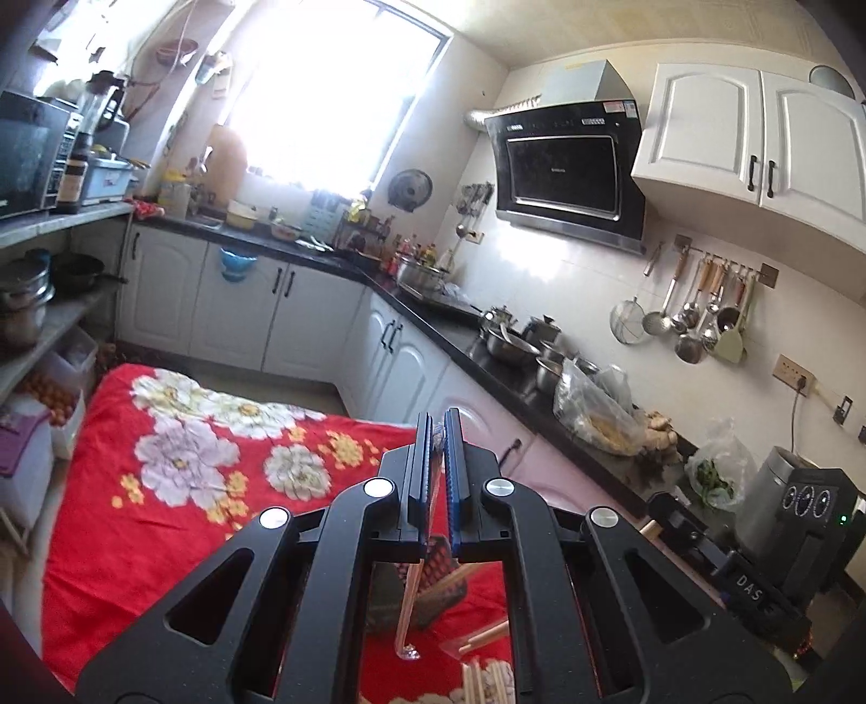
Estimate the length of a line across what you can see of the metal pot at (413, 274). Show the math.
True size ~ 21.9 cm
Edges: (398, 268), (439, 282)
Size in pixels = sqrt((439 - 398)**2 + (282 - 268)**2) = 43 px
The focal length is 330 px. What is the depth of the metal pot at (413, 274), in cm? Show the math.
Depth = focal length * true size / size in pixels = 330 * 21.9 / 43 = 168.1 cm
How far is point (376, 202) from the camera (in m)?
2.02
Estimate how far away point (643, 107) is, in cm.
98.9
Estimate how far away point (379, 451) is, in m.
0.61
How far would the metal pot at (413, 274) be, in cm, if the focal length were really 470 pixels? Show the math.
Depth = focal length * true size / size in pixels = 470 * 21.9 / 43 = 239.4 cm
